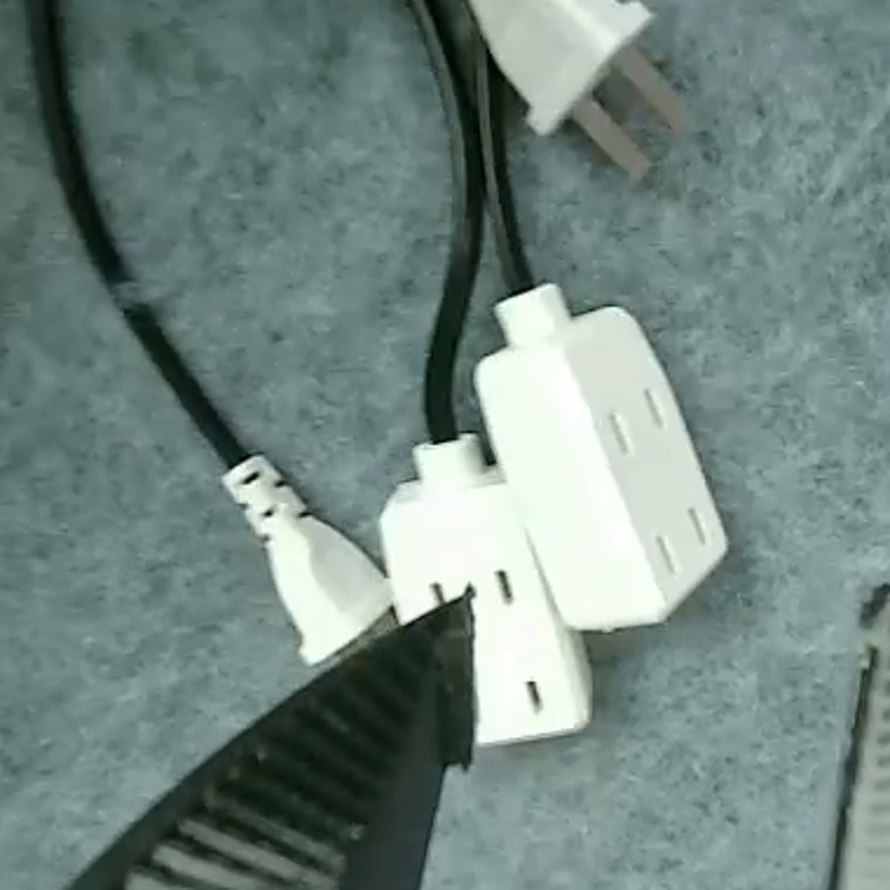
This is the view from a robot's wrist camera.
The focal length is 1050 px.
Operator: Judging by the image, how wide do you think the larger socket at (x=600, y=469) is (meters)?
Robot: about 0.030 meters
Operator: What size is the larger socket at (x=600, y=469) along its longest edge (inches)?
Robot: about 2.2 inches
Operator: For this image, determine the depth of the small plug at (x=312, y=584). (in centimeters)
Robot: about 19.2 centimeters
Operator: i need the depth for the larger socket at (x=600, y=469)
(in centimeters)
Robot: about 16.4 centimeters
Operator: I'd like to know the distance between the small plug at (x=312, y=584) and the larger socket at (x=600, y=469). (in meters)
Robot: about 0.061 meters
